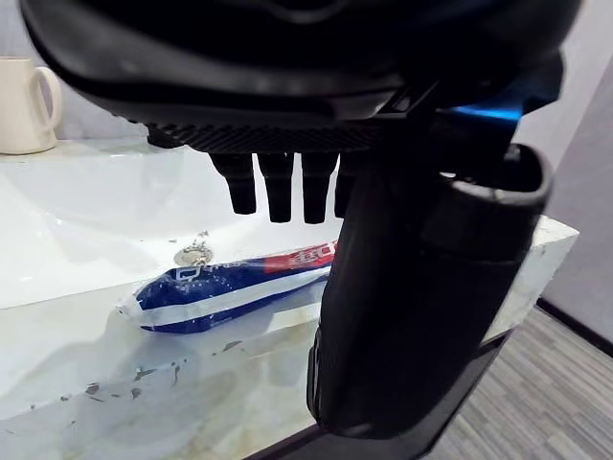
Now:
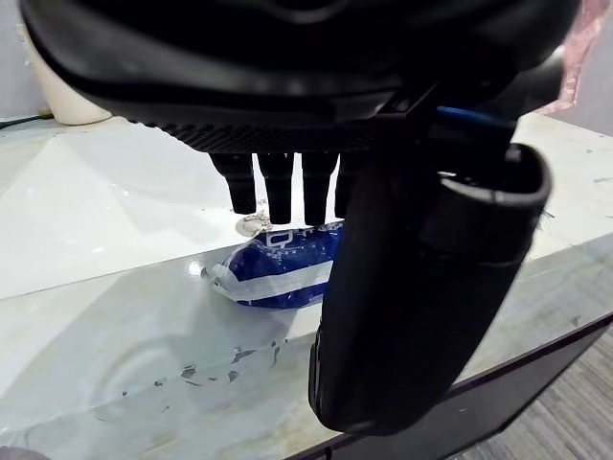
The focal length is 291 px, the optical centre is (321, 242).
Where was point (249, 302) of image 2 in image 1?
[152, 327]
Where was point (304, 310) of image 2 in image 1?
[205, 334]
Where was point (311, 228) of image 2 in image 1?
[218, 264]
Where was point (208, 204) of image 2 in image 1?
[148, 235]
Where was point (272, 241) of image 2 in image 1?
[181, 275]
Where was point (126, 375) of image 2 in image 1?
[36, 392]
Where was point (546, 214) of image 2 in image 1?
hidden
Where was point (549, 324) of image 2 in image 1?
hidden
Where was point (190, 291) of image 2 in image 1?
[100, 318]
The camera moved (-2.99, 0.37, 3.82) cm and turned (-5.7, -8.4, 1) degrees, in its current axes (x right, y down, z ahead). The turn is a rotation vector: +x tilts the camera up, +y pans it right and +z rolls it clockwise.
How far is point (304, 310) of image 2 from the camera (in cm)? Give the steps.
Same point in image 1: (205, 334)
Lens distortion: small
Corrected for the turn = (205, 334) rotated by (5.7, 8.4, -1) degrees = (256, 301)
Shift in x = 256 − 304 = -48 px
Pixels from centre = 256 − 321 = -65 px
Depth = (focal length × move right − pixels from centre × move ahead) / shift = (291 × (-2.99) − (-65) × 3.82) / (-48) = (-870.09 − (-248.3)) / (-48) = -621.79 / (-48) = 13.0 cm
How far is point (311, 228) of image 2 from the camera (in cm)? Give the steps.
Same point in image 1: (218, 264)
Lens distortion: small
Corrected for the turn = (218, 264) rotated by (5.7, 8.4, -1) degrees = (264, 236)
Shift in x = 264 − 311 = -47 px
Pixels from centre = 264 − 321 = -57 px
Depth = (focal length × move right − pixels from centre × move ahead) / shift = (291 × (-2.99) − (-57) × 3.82) / (-47) = (-870.09 − (-217.74)) / (-47) = -652.35 / (-47) = 13.9 cm
